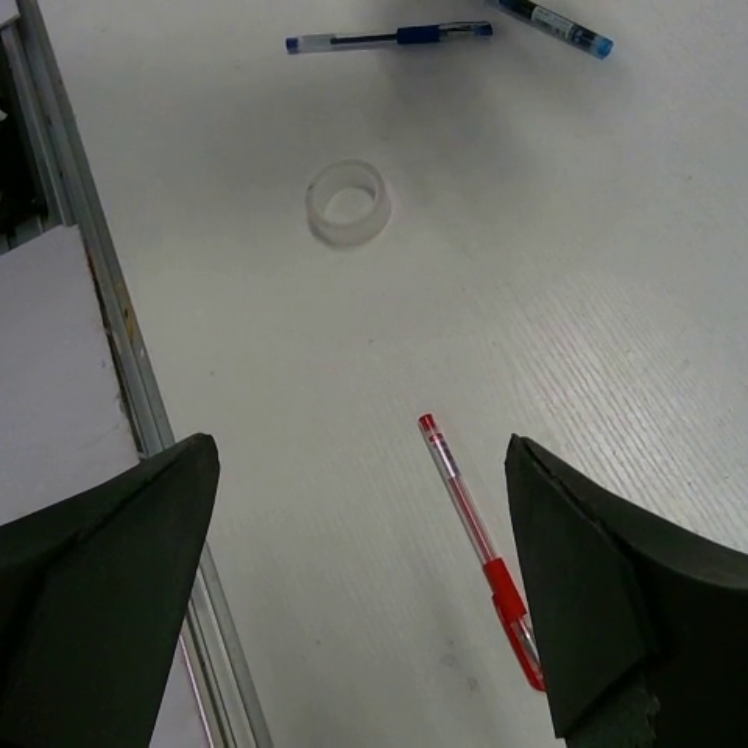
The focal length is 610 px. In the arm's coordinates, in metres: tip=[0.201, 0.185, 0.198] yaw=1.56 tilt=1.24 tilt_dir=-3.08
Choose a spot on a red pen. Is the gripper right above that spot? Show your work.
Red pen: at (508, 603)
Spot straight below the gripper: (447, 531)
Error right in the picture ≈ 0.030 m
Error up in the picture ≈ -0.036 m
Picture right, in the arm's axes = (cos(yaw), sin(yaw)) = (cos(1.56), sin(1.56)) = (0.011, 1.000)
Picture up, in the arm's axes = (-sin(yaw), cos(yaw)) = (-1.000, 0.011)
Move = error right × picture right + error up × picture up = 0.030 × (0.011, 1.000) + (-0.036) × (-1.000, 0.011) = (0.036, 0.030) m
New position = tip + move = (0.201, 0.185) + (0.036, 0.030) = (0.237, 0.215) m
Distance to move = √(0.036² + 0.030²) = 0.047 m
Lined up (within 0.02 m)? 0.047 ≥ 0.02, so no
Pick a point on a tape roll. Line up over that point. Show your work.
Tape roll: at (346, 175)
Spot straight below the gripper: (447, 531)
Error right in the picture ≈ -0.059 m
Error up in the picture ≈ 0.228 m
Picture right, in the arm's axes = (cos(yaw), sin(yaw)) = (cos(1.56), sin(1.56)) = (0.011, 1.000)
Picture up, in the arm's axes = (-sin(yaw), cos(yaw)) = (-1.000, 0.011)
Move = error right × picture right + error up × picture up = -0.059 × (0.011, 1.000) + 0.228 × (-1.000, 0.011) = (-0.229, -0.056) m
New position = tip + move = (0.201, 0.185) + (-0.229, -0.056) = (-0.028, 0.129) m
Distance to move = √((-0.229)² + (-0.056)²) = 0.236 m
Already lined up (within 0.02 m)? 0.236 ≥ 0.02, so no
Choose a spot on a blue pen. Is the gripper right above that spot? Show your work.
Blue pen: at (440, 31)
Spot straight below the gripper: (447, 531)
Error right in the picture ≈ 0.005 m
Error up in the picture ≈ 0.332 m
Picture right, in the arm's axes = (cos(yaw), sin(yaw)) = (cos(1.56), sin(1.56)) = (0.011, 1.000)
Picture up, in the arm's axes = (-sin(yaw), cos(yaw)) = (-1.000, 0.011)
Move = error right × picture right + error up × picture up = 0.005 × (0.011, 1.000) + 0.332 × (-1.000, 0.011) = (-0.332, 0.009) m
New position = tip + move = (0.201, 0.185) + (-0.332, 0.009) = (-0.131, 0.194) m
Distance to move = √((-0.332)² + 0.009²) = 0.332 m
Lined up (within 0.02 m)? 0.332 ≥ 0.02, so no
